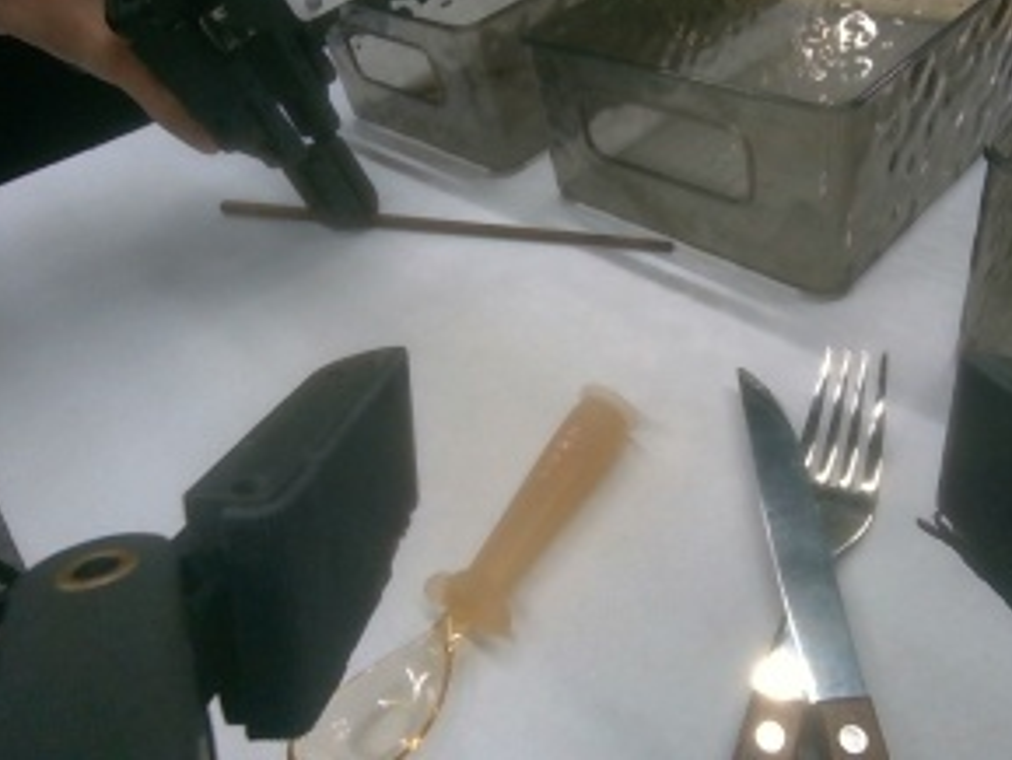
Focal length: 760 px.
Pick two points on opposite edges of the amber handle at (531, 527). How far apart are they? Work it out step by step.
True size ~ 8.2 cm
Opposite edges: (455, 624), (628, 408)
Size in the image = sqrt((628 - 455)**2 + (624 - 408)**2) = 277 px
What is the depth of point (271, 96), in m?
0.32
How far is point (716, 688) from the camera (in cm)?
18.3
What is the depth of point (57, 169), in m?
0.48
